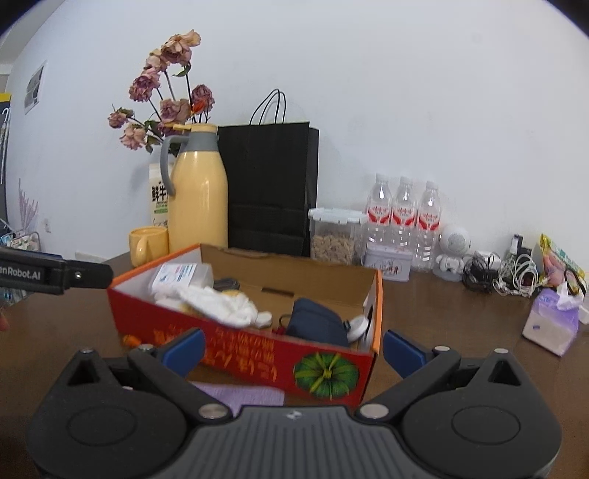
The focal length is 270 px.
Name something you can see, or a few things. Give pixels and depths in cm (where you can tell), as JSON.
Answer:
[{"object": "white tissue pack", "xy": [182, 275], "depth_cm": 36.2}, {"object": "purple tissue pack", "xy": [552, 324]}, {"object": "dark blue pouch", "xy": [317, 322], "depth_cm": 28.6}, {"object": "purple cloth", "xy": [243, 396], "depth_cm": 24.2}]

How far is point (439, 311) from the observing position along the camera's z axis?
445mm

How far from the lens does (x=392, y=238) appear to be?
0.631 meters

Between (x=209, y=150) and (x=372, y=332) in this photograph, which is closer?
(x=372, y=332)

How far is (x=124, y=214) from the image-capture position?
36.45 inches

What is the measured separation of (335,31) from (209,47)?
0.408 meters

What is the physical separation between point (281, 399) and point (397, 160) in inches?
24.18

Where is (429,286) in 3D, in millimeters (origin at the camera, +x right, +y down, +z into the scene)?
(299, 46, 556)

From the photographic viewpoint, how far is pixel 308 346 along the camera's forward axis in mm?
225

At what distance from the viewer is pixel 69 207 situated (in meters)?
1.043

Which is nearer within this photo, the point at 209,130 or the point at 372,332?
the point at 372,332

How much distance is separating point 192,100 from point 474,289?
800mm

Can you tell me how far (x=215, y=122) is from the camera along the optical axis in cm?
72.2

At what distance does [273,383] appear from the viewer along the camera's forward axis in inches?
9.99

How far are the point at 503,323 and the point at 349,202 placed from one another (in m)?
0.474

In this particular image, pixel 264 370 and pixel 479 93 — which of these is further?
pixel 479 93

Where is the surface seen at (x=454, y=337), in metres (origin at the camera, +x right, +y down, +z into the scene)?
(0.244, 0.110, 0.359)

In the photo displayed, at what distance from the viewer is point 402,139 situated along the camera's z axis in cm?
60.4
